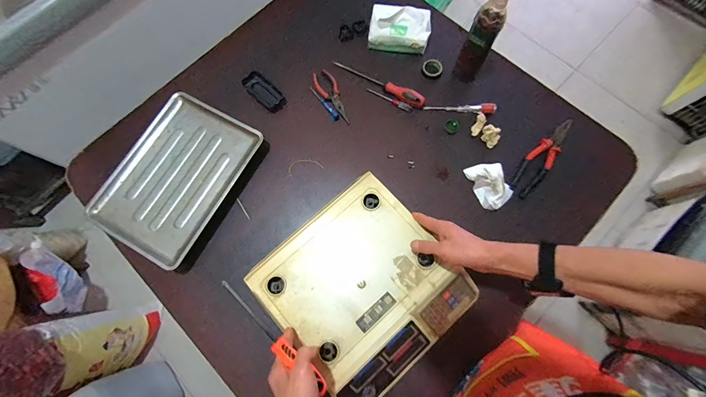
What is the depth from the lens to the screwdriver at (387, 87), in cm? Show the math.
Edge pixels: (333, 61), (424, 104)
Physical size parallel to the image plane: about 24.1 cm
Apparent size = sqrt((424 - 333)^2 + (104 - 61)^2) = 101 px
Focal length: about 310 px
Distance from the camera = focal length * physical size / apparent size = 310 * 24.1 / 101 = 74.0 cm
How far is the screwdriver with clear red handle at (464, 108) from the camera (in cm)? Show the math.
Edge pixels: (422, 108), (497, 108)
Physical size parallel to the image plane: about 17.6 cm
Apparent size = 497 - 422 = 75 px
Distance from the camera = focal length * physical size / apparent size = 310 * 17.6 / 75 = 72.7 cm
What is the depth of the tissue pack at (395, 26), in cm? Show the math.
Edge pixels: (369, 29), (431, 29)
Physical size parallel to the image plane: about 15.3 cm
Apparent size = 431 - 369 = 62 px
Distance from the camera = focal length * physical size / apparent size = 310 * 15.3 / 62 = 76.5 cm
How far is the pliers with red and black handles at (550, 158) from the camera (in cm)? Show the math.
Edge pixels: (571, 119), (516, 197)
Physical size parallel to the image plane: about 20.9 cm
Apparent size = sqrt((571 - 516)^2 + (197 - 119)^2) = 95 px
Distance from the camera = focal length * physical size / apparent size = 310 * 20.9 / 95 = 68.2 cm
